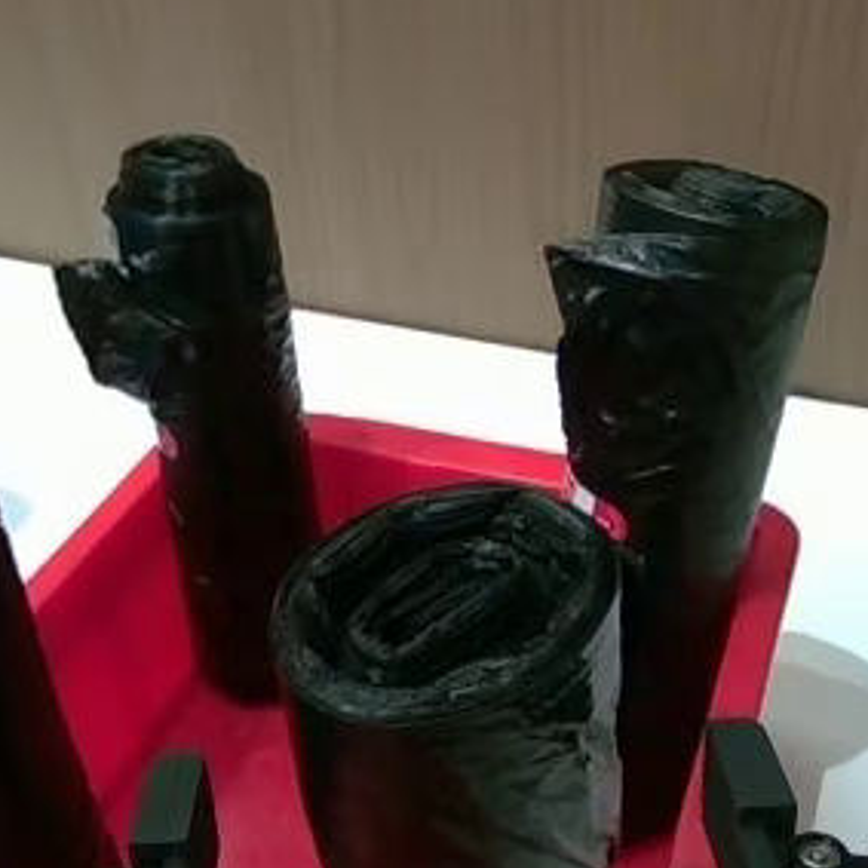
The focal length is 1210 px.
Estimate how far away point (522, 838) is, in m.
0.154
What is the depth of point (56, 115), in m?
0.553
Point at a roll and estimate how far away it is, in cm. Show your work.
Position in the image: (446, 636)
Opposite edges: (298, 759), (613, 746)
Size in pixels = sqrt((613 - 298)^2 + (759 - 746)^2) = 315 px
Physical size: about 4.1 cm
Depth = focal length * physical size / size in pixels = 1210 * 4.1 / 315 = 15.7 cm
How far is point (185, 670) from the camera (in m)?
0.353
